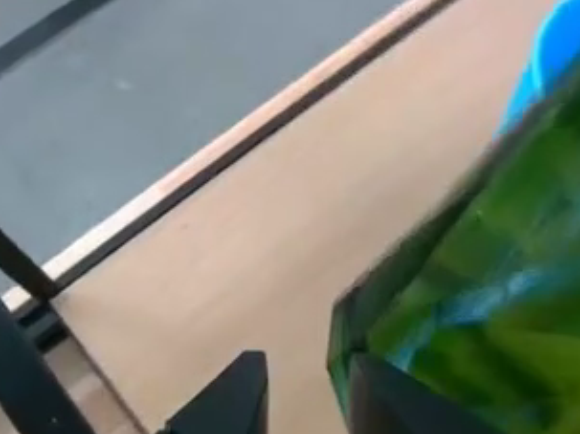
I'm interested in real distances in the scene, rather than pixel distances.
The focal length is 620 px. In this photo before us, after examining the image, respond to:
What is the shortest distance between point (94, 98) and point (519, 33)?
1.30m

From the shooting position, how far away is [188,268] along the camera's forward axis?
27.9cm

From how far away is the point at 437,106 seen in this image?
321 millimetres

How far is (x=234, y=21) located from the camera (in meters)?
1.59

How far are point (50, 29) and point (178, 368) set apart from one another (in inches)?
61.49

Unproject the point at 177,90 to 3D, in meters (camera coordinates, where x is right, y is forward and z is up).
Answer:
(-0.270, 1.488, 0.297)

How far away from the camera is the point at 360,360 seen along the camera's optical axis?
9.9 cm

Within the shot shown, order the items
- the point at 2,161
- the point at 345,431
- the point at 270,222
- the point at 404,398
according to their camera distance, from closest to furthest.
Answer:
the point at 404,398, the point at 345,431, the point at 270,222, the point at 2,161

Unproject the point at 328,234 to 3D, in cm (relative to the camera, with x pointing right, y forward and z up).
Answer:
(1.7, 28.6, -0.8)

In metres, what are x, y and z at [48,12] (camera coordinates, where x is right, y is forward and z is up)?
(-0.633, 1.633, 0.534)

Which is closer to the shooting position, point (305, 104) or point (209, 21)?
point (305, 104)

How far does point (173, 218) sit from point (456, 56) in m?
0.17

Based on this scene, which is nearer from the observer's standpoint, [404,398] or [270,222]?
[404,398]

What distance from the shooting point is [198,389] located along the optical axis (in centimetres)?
24.9

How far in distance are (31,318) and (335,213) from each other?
0.498ft

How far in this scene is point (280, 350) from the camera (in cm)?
25.7

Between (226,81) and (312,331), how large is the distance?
1.30 m

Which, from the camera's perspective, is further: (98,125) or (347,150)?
(98,125)

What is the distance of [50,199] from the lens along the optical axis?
134.7 centimetres

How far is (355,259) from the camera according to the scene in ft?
0.91

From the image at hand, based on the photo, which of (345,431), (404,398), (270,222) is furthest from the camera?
(270,222)

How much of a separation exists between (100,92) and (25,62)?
0.762ft

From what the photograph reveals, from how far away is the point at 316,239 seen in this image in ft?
0.93
